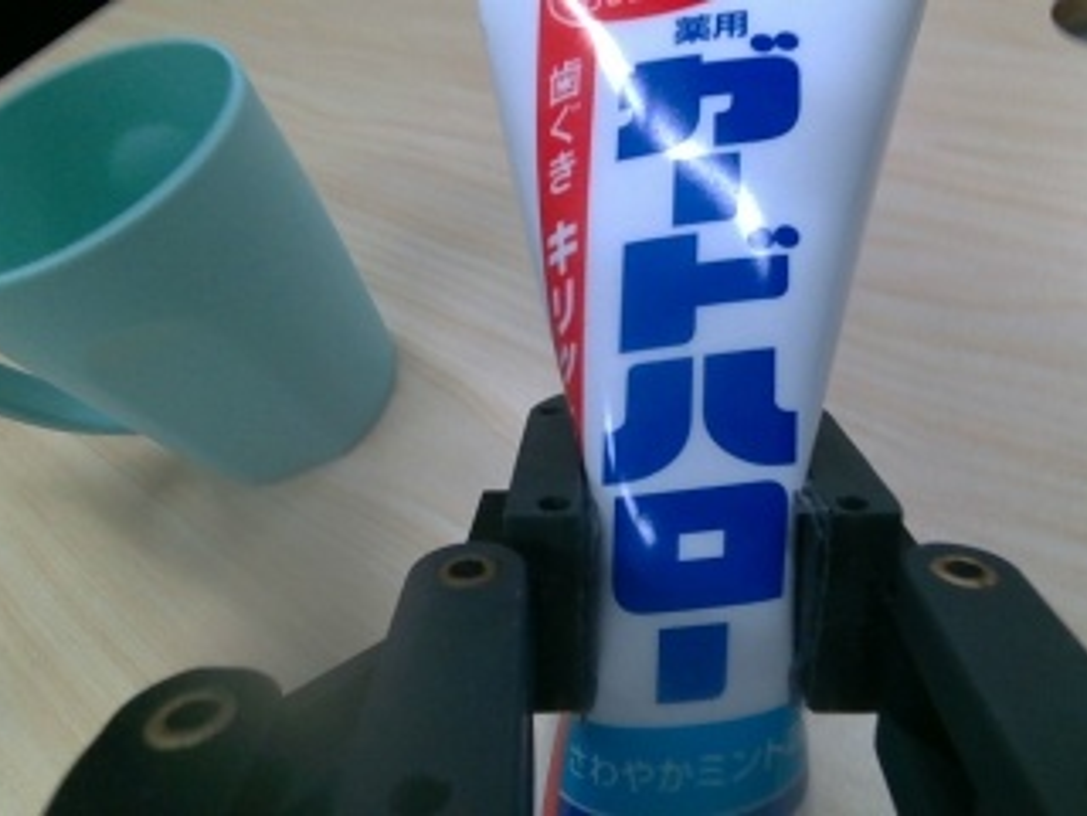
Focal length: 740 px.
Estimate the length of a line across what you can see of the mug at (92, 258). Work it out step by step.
Actual size ~ 10.3 cm
Edges: (8, 101), (200, 461)
Size in pixels = sqrt((200 - 8)**2 + (461 - 101)**2) = 408 px
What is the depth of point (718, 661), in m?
0.08
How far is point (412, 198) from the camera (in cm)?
29.4
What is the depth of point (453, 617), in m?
0.06
